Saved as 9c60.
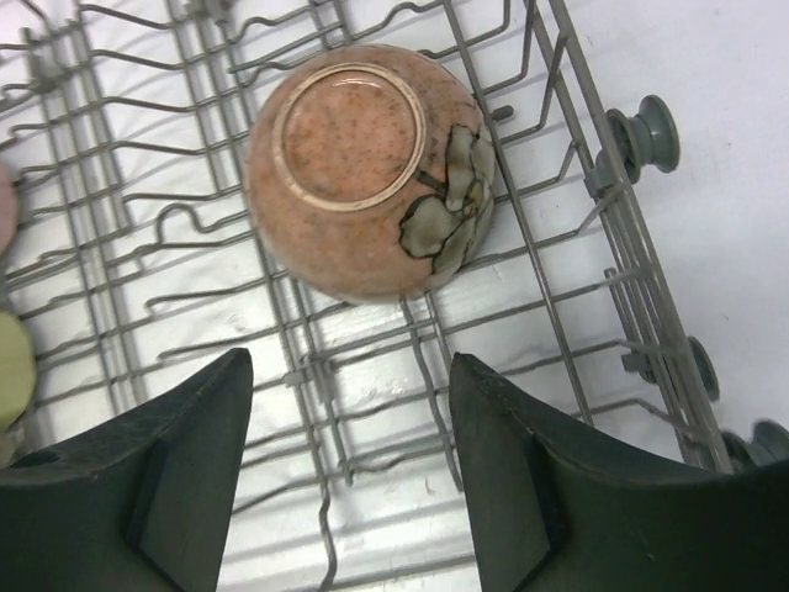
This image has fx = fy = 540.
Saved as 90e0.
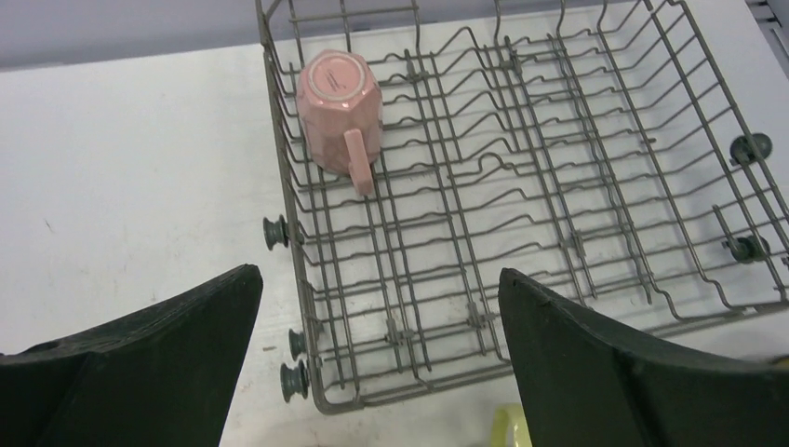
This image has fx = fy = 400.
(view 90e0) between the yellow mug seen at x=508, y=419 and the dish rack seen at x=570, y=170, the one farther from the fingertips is the dish rack.
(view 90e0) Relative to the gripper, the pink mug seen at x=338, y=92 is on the left.
